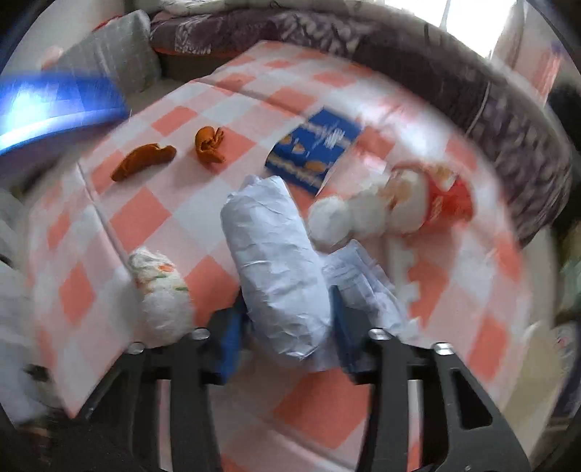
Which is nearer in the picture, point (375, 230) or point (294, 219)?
point (294, 219)

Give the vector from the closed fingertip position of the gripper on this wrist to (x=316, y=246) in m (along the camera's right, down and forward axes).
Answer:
(0.018, -0.030, 0.037)

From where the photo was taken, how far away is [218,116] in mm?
251

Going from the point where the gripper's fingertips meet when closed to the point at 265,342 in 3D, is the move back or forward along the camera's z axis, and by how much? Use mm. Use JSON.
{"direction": "back", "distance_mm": 36}

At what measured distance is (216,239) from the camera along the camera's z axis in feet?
0.58

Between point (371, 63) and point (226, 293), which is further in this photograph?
point (371, 63)

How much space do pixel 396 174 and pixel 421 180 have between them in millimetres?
18

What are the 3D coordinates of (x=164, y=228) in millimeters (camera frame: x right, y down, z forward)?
(-114, -8, 180)

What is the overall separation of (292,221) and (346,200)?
6.7cm

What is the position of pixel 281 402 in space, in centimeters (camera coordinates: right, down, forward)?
(-0.6, 11.3, 12.4)

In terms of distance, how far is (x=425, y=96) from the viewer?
0.30 metres

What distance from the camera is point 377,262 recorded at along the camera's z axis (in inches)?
6.69

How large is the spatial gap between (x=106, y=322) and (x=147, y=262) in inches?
3.22

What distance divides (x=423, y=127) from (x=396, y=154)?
0.344 feet

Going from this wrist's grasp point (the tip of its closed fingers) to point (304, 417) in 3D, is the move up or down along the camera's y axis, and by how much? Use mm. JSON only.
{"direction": "down", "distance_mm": 88}

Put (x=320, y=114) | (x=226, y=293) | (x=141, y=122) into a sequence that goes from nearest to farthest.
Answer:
(x=226, y=293) → (x=320, y=114) → (x=141, y=122)

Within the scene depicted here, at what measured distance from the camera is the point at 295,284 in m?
0.10

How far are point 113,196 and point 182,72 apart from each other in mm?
1022

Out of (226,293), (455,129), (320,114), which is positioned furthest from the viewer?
(455,129)

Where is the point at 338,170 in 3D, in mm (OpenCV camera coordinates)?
(47, -66, 211)

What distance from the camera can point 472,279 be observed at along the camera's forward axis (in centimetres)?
16.2

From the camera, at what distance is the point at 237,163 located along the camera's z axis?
0.21 m

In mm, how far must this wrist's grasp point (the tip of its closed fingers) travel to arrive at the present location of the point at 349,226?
67

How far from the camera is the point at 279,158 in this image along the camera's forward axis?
0.20 meters

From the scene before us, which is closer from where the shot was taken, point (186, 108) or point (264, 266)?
point (264, 266)

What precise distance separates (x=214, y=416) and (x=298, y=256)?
0.437 ft

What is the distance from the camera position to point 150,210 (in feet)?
0.62
